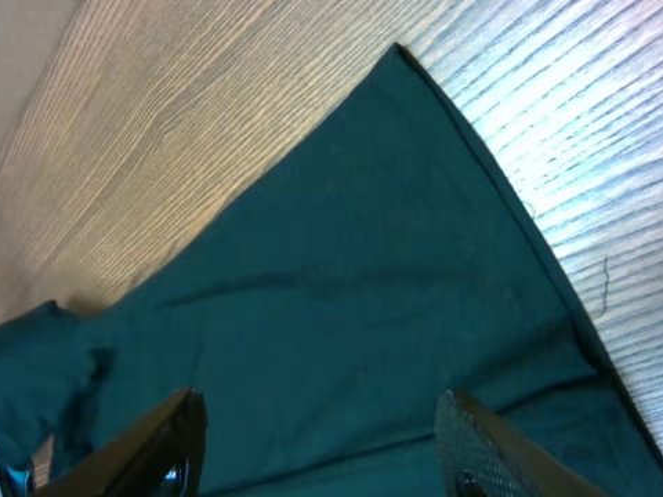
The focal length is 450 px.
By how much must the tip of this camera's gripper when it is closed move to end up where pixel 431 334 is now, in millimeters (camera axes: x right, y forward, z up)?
(66, 189, -20)

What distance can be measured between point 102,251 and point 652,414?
471mm

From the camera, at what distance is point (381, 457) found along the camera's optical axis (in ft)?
1.02

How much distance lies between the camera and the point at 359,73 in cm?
28.7

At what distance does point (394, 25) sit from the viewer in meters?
0.27

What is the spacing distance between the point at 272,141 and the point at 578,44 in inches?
7.78

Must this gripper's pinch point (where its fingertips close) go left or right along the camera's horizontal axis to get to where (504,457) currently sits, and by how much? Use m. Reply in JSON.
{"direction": "right", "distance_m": 0.028}

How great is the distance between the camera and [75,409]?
51.8 cm

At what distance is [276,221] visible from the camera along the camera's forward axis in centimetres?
33.6

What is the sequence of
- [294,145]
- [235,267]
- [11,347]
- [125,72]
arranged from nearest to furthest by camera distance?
1. [294,145]
2. [235,267]
3. [125,72]
4. [11,347]

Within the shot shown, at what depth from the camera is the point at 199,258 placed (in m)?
0.38

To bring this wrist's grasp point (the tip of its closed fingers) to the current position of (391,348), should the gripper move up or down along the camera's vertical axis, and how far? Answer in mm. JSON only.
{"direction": "down", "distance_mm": 32}

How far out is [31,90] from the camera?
1.613 ft

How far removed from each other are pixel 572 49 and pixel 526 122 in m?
0.04

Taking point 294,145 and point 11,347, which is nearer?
point 294,145

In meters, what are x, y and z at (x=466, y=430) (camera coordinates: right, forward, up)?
(0.024, 0.079, -0.032)

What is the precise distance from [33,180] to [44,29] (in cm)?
17.4

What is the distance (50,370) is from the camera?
0.50 metres

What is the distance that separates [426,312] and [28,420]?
1.747 ft

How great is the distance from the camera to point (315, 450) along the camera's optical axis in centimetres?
34.3

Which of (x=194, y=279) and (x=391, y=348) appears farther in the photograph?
(x=194, y=279)

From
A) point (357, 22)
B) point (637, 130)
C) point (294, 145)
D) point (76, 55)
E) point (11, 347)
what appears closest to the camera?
point (637, 130)

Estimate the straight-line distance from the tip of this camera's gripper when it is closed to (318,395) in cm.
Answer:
25.2

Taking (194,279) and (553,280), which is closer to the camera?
(553,280)

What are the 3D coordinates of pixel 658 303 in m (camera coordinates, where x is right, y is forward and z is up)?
(0.160, 0.222, -0.027)

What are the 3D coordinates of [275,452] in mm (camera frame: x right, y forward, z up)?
(-46, 365, -167)

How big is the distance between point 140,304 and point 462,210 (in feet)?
1.06
